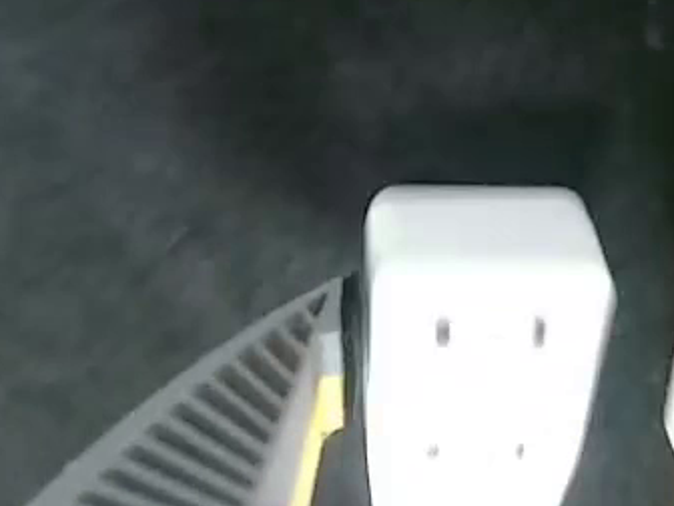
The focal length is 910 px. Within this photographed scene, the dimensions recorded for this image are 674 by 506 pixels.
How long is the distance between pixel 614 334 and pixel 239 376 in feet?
0.21

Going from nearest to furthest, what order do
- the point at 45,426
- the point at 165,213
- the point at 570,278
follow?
the point at 570,278, the point at 165,213, the point at 45,426

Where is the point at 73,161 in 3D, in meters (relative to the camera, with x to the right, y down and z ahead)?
(-0.036, -0.012, 0.126)

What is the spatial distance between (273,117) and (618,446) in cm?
8.0

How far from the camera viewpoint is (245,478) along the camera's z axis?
9.3 centimetres

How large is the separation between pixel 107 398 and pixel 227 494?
63mm

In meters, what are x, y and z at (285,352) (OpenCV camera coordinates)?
(-0.006, 0.012, 0.109)

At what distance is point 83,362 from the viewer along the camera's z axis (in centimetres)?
14.5

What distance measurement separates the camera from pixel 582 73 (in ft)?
0.38

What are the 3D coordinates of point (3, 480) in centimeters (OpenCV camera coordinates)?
(-5.5, 3.7, 16.0)

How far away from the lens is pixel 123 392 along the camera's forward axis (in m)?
0.15

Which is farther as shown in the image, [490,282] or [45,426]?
[45,426]

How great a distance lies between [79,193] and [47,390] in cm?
3.7

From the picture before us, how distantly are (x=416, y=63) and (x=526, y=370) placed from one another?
0.134 ft

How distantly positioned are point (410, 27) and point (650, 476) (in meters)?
0.09

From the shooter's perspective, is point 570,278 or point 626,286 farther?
point 626,286

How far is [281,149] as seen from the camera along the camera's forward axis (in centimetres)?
12.3

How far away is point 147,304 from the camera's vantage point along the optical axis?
139 millimetres

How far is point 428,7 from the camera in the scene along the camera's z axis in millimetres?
111

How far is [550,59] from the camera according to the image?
0.11m

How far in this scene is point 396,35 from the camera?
113mm

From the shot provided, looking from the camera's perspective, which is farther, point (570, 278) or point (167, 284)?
point (167, 284)

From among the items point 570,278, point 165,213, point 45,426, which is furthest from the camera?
point 45,426
